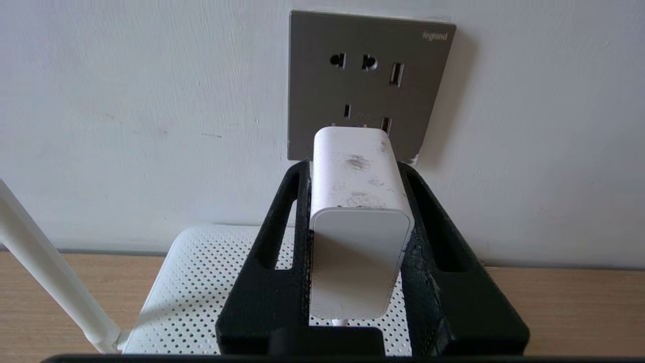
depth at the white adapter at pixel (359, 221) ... 8.5 cm
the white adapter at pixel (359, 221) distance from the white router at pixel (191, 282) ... 17.6 cm
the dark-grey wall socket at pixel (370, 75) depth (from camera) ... 17.6 cm
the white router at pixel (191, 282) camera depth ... 22.0 cm
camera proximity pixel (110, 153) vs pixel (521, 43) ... pixel (521, 43)
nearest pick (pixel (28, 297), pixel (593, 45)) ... pixel (593, 45)
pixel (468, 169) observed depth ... 22.5 cm
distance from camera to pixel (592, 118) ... 20.2 cm
